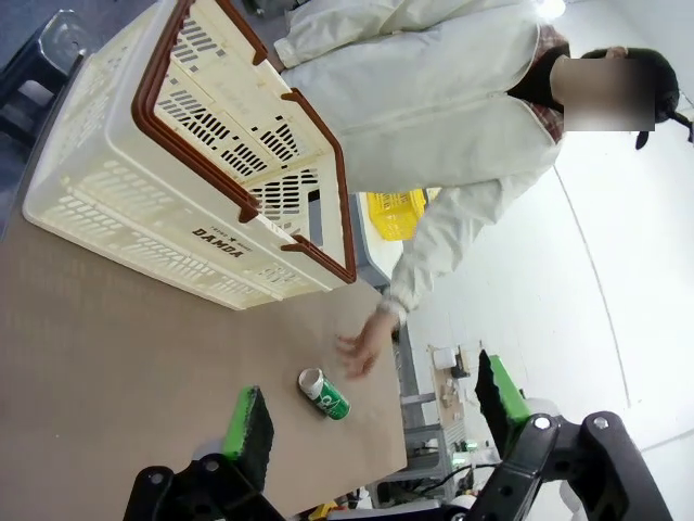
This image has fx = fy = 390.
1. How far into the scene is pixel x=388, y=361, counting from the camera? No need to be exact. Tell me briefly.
Pixel x=388, y=361 lies at roughly 1.24 m from the camera.
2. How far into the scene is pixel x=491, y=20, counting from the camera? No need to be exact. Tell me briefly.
Pixel x=491, y=20 lies at roughly 0.64 m from the camera.
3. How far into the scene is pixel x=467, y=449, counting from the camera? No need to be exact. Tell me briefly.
Pixel x=467, y=449 lies at roughly 2.76 m from the camera.
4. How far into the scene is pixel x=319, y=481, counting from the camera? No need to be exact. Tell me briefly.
Pixel x=319, y=481 lies at roughly 0.68 m from the camera.
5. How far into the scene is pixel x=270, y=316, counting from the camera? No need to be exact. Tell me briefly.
Pixel x=270, y=316 lies at roughly 0.69 m from the camera.
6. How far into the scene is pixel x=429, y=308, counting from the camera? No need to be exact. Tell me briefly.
Pixel x=429, y=308 lies at roughly 4.68 m from the camera.
